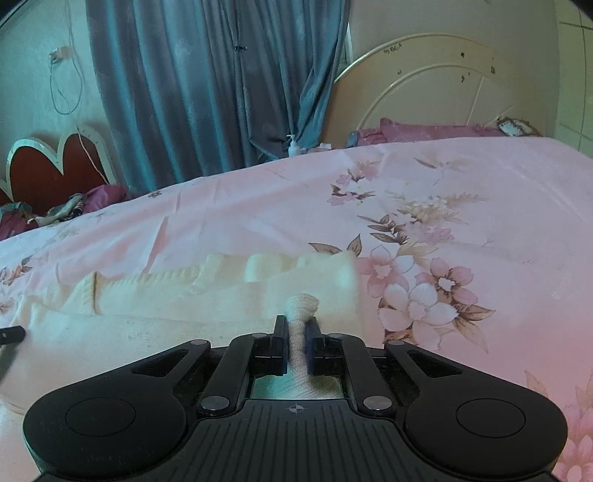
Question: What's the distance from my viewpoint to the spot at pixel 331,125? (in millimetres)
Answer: I'd say 1346 millimetres.

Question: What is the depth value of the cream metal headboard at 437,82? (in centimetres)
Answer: 120.7 centimetres.

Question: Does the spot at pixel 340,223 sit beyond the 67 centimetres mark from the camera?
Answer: No

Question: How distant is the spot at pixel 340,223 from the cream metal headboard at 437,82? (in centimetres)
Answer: The distance is about 154.8 centimetres.

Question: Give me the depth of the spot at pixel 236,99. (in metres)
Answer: The spot at pixel 236,99 sits about 1.193 metres away.

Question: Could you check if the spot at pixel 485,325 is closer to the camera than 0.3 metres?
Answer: Yes

